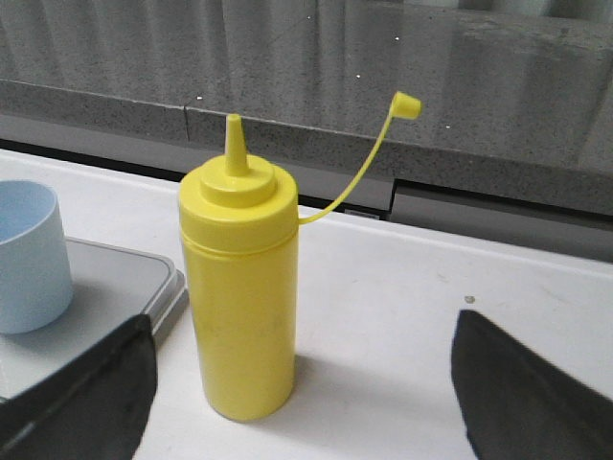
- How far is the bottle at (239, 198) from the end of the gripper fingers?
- 116 mm
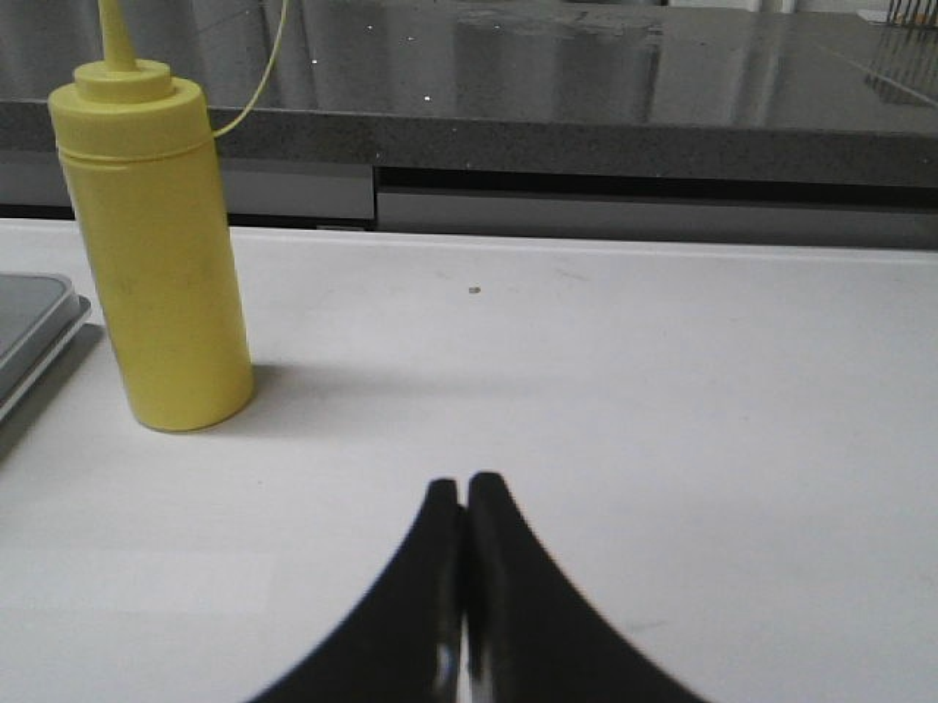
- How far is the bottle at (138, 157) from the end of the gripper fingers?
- 241 mm
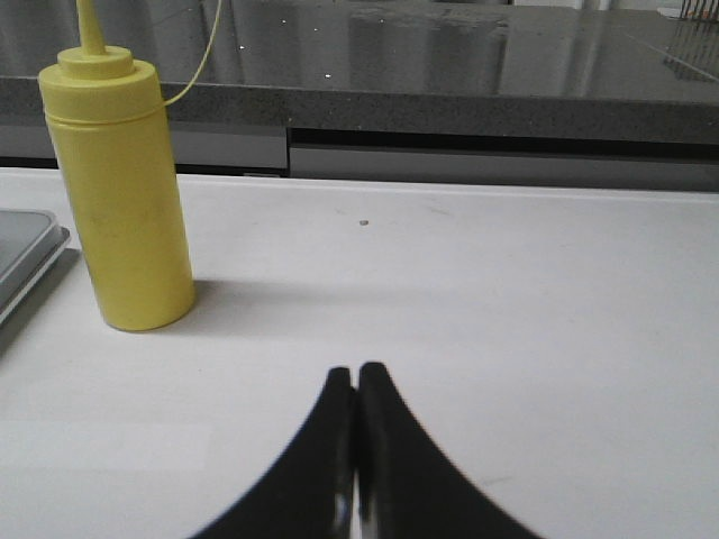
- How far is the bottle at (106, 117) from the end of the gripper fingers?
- 241 mm
